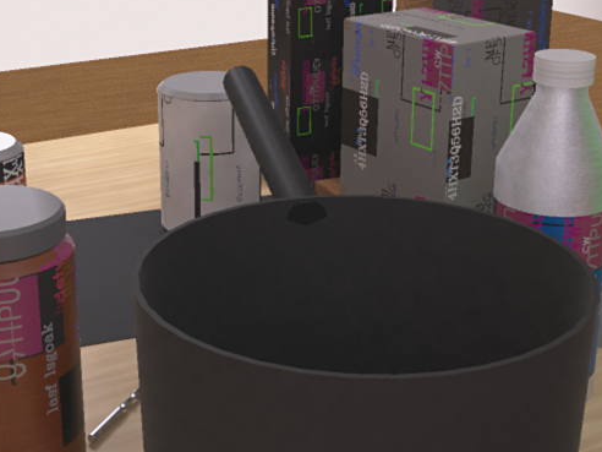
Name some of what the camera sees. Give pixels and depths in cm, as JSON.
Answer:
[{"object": "can", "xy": [202, 150], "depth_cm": 83.4}, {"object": "pot", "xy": [357, 319], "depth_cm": 63.5}]

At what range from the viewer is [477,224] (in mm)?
595

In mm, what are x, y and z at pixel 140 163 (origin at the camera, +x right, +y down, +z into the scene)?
(-139, -54, 1038)

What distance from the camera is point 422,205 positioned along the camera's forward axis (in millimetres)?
608

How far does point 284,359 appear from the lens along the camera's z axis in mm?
635

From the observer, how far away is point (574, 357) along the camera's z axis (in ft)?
1.545

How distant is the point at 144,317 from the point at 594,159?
0.816ft

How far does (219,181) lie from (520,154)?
0.291 metres

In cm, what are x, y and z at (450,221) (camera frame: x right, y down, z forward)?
(7.5, -0.2, 60.3)

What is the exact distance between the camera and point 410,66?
71.3cm

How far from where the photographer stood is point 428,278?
0.619 m

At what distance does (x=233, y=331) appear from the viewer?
2.012ft

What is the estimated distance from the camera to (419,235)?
0.613 meters
